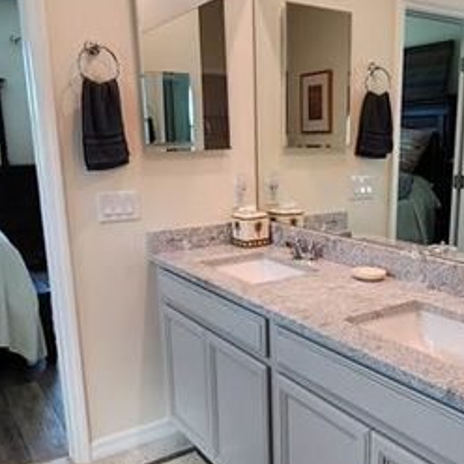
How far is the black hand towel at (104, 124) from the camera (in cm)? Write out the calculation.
Edges: (97, 80), (107, 171)
Actual size ≈ 34.9 cm
Apparent size = √((107 - 97)² + (171 - 80)²) = 92 px
Focal length ≈ 570 px
Depth = focal length × actual size / apparent size = 570 × 34.9 / 92 = 216.2 cm
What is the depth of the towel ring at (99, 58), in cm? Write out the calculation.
Edges: (78, 63), (119, 63)
Actual size ≈ 15.6 cm
Apparent size = 119 - 78 = 41 px
Depth = focal length × actual size / apparent size = 570 × 15.6 / 41 = 216.9 cm
